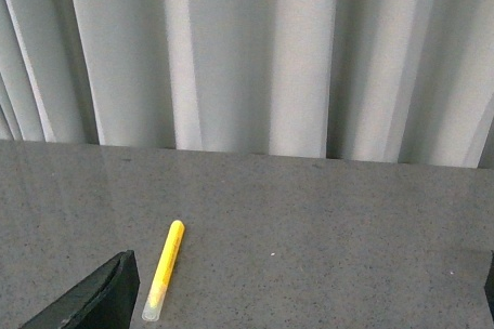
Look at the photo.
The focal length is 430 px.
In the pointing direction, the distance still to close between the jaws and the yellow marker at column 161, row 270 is 25.0 cm.
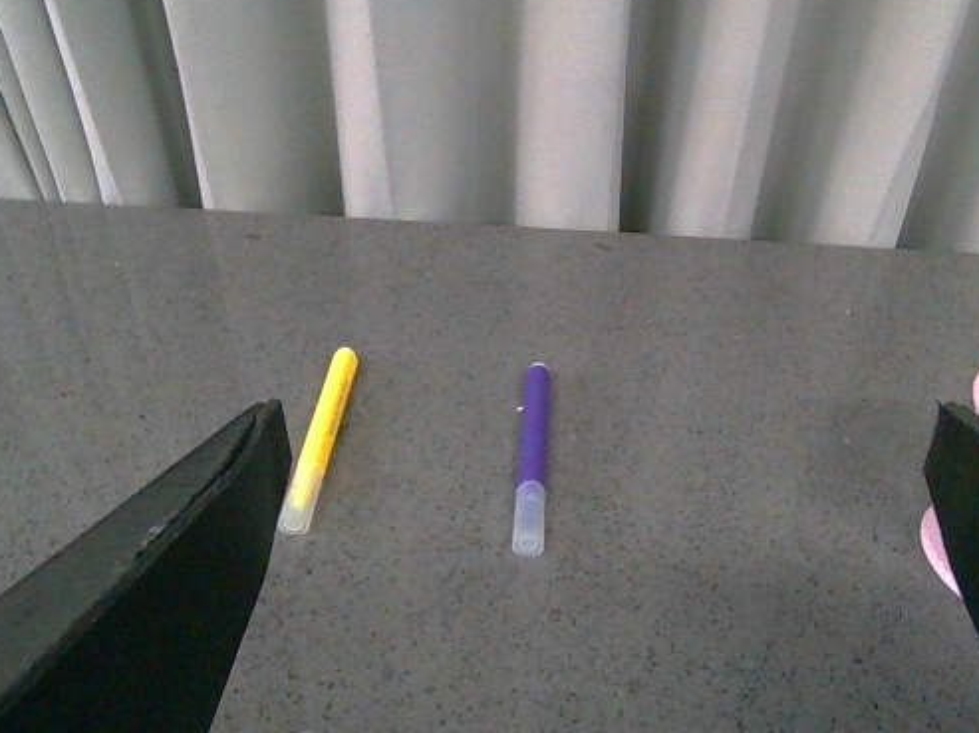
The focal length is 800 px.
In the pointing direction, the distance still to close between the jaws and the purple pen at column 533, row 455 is 24.5 cm.
